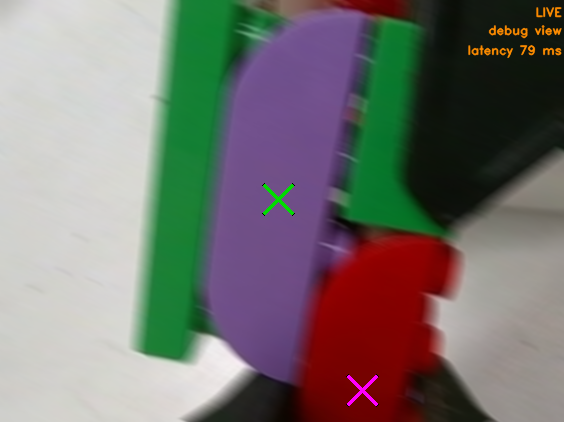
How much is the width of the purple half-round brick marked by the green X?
0.8 in
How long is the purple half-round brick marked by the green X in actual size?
2.3 in
